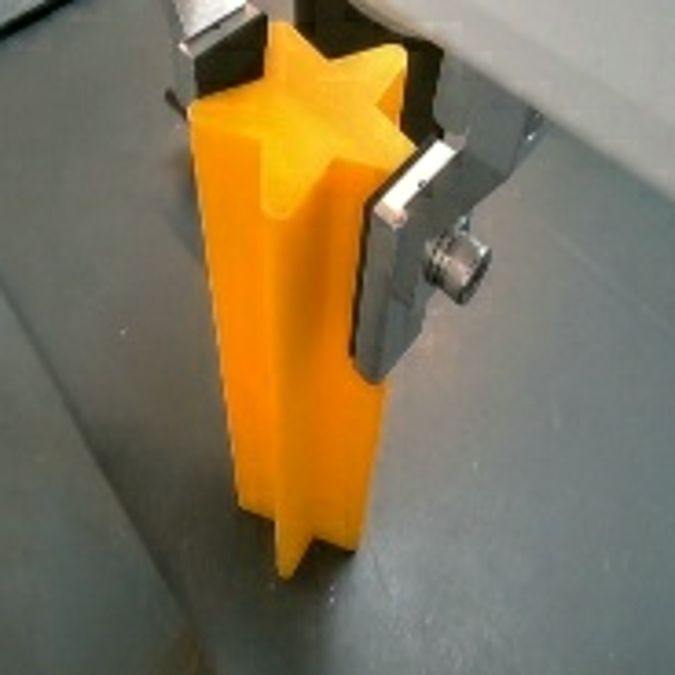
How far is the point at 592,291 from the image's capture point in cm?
31.4

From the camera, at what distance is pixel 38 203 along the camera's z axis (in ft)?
1.083

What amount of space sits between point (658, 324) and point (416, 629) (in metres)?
0.176

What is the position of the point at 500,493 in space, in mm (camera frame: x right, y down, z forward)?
(71, 52, 257)

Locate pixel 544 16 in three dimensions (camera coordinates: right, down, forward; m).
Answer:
(0.024, -0.028, 0.072)

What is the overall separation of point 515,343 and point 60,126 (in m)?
0.298

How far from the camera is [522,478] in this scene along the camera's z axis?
261mm

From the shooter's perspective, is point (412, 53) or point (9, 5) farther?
point (9, 5)

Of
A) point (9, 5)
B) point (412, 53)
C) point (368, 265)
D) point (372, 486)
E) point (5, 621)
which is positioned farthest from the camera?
point (9, 5)

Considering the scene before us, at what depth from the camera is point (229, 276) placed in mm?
153

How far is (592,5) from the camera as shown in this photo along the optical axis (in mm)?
68

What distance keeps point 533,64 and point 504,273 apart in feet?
0.824

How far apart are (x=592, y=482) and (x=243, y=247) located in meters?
0.190

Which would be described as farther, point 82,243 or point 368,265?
point 82,243

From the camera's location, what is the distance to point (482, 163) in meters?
0.109

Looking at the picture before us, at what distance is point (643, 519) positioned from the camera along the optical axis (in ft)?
0.837

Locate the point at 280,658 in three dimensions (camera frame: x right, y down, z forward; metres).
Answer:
(-0.022, 0.095, 0.219)

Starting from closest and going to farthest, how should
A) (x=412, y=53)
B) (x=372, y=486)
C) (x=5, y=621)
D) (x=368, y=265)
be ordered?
(x=368, y=265) < (x=5, y=621) < (x=372, y=486) < (x=412, y=53)

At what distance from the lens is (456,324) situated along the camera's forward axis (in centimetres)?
30.0

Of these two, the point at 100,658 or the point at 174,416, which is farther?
the point at 174,416

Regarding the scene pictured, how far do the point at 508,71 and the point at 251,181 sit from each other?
0.072m

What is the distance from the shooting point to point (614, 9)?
0.221ft

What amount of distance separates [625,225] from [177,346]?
0.823 ft
